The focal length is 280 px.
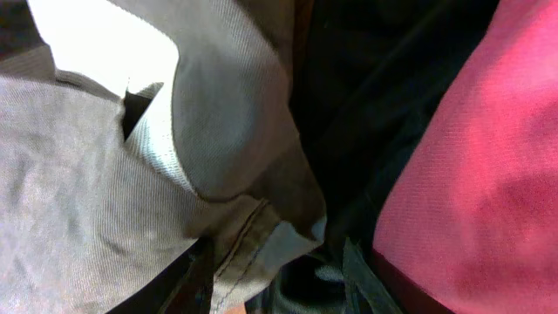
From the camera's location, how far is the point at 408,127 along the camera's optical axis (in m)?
0.08

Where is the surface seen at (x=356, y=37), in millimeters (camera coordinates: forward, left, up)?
(86, -24, 36)

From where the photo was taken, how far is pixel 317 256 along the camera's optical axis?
0.10m

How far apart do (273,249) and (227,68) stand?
2.36 inches

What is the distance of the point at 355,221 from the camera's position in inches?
3.55

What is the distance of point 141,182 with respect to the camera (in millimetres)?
81

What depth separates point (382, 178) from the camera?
0.285 feet

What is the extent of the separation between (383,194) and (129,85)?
0.09m

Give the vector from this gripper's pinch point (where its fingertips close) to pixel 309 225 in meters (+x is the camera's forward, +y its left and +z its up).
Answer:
(0.001, -0.011, 0.011)

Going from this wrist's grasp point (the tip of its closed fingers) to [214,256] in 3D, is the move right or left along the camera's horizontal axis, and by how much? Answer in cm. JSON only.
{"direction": "left", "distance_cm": 2.0}

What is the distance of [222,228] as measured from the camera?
0.09m

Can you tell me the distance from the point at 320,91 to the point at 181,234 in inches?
2.48

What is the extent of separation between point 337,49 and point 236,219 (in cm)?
6.3

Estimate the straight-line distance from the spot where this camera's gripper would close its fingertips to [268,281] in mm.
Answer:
10

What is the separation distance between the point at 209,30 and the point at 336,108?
45mm

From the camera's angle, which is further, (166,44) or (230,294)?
(230,294)

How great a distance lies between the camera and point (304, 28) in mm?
92

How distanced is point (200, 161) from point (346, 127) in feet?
0.15

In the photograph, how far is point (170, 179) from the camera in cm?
8.0

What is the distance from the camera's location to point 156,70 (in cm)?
8.3

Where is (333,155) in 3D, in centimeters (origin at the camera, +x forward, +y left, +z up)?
(9.3, -1.9, 0.0)

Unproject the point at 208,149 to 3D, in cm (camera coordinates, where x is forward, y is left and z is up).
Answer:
(8.0, 1.9, 0.2)

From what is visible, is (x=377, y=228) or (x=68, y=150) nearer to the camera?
(x=377, y=228)
